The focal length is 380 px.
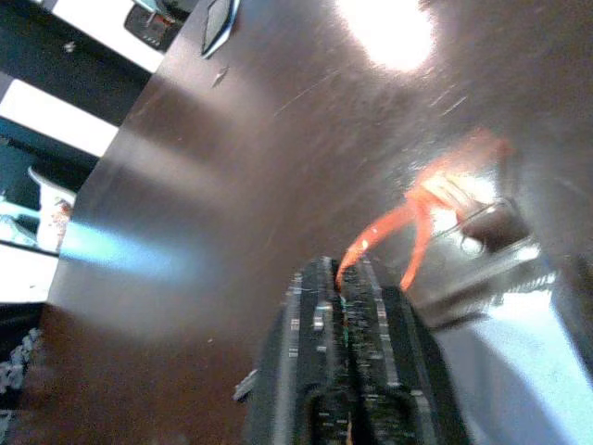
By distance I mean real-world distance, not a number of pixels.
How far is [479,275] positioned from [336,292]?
0.143 feet

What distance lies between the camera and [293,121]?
0.674 feet

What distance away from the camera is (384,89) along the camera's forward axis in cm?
15.7

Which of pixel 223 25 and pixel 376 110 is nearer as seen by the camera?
pixel 376 110

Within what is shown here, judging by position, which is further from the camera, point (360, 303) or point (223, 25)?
point (223, 25)

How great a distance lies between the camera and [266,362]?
0.233 feet

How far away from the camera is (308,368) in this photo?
0.224 feet

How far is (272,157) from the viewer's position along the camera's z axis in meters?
0.209

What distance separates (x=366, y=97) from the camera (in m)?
0.165

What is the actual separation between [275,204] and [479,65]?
10.7 centimetres

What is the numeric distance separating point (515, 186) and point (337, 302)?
0.202 ft

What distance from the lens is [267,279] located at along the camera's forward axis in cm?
17.4

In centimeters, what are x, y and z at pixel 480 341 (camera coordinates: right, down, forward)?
(4.6, 3.0, 9.4)

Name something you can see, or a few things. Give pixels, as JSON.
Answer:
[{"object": "orange tie", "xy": [397, 223]}]

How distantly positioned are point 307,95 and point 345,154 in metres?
0.060

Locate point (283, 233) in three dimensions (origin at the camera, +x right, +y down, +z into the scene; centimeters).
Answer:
(-0.7, 0.4, 17.6)

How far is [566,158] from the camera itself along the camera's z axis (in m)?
0.094

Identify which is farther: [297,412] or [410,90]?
[410,90]
